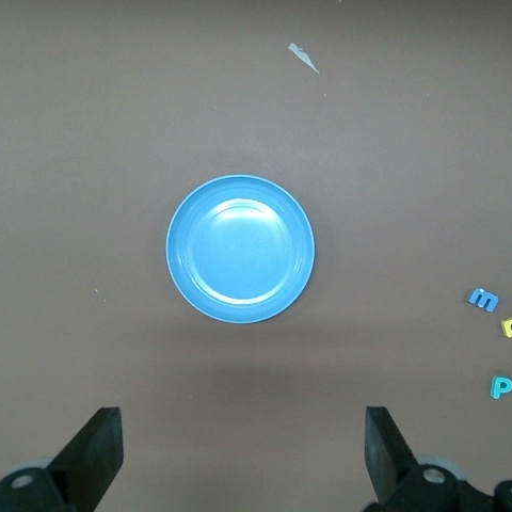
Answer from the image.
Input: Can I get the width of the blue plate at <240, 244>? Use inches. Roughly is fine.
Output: 8 in.
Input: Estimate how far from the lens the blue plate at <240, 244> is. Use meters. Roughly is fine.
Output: 0.57 m.
